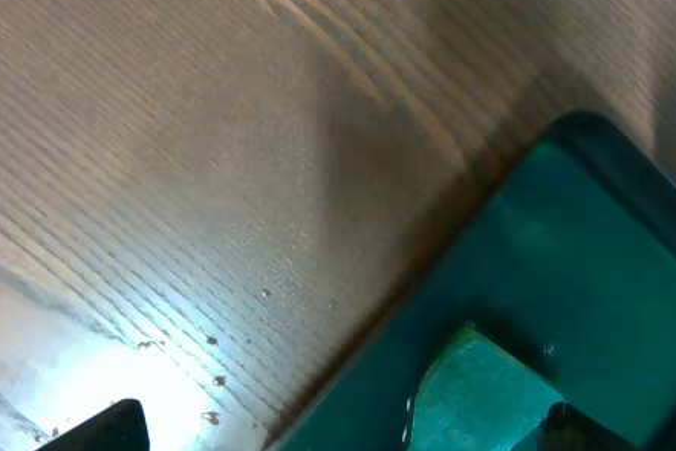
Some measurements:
To be level with the green sponge, the gripper must still advance 123 millimeters.
The lateral move that lines the hand up with the green sponge is 71 millimeters right.
